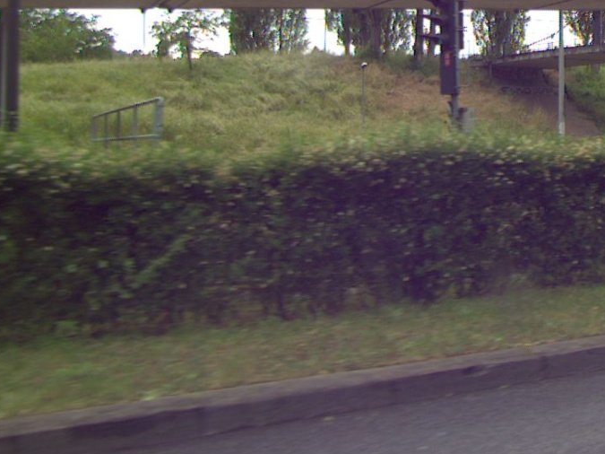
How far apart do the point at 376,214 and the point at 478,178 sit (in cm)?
90

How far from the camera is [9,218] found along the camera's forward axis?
6093mm

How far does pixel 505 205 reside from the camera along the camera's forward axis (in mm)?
7412

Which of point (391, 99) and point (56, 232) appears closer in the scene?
point (56, 232)

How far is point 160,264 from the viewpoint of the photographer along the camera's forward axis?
6564 millimetres

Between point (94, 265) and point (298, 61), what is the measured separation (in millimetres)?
43894

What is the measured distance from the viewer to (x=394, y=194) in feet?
22.8

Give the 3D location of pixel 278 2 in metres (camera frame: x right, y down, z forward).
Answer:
(-0.45, -4.04, 16.50)

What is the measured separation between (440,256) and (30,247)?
10.1ft

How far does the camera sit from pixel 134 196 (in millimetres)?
6392

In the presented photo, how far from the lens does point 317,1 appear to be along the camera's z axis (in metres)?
16.5

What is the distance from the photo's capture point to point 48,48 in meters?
57.3

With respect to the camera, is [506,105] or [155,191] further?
[506,105]

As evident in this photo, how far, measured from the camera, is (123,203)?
6.42 meters

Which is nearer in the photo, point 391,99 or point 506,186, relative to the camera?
point 506,186

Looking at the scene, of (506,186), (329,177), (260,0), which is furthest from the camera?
(260,0)

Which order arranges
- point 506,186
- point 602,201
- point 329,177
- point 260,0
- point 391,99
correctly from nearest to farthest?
point 329,177 < point 506,186 < point 602,201 < point 260,0 < point 391,99

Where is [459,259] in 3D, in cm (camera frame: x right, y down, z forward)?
(133, 27, 744)

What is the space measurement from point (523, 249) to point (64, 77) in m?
37.4

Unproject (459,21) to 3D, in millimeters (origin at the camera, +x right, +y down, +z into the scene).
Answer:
(2257, -2836, 12424)

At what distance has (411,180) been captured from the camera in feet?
23.0

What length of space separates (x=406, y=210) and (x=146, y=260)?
2029 mm

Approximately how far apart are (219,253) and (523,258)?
9.03ft
